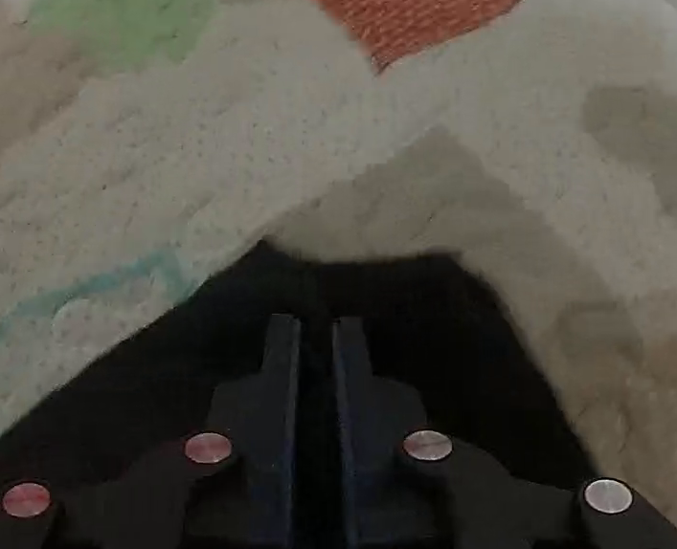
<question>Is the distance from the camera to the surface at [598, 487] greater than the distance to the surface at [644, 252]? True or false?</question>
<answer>false</answer>
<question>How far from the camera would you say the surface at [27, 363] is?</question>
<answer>approx. 14.5 cm</answer>
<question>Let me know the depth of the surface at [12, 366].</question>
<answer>approx. 14.4 cm</answer>
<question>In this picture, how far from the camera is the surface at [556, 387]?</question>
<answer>approx. 13.7 cm</answer>
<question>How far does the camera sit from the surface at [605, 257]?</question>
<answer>approx. 15.2 cm</answer>
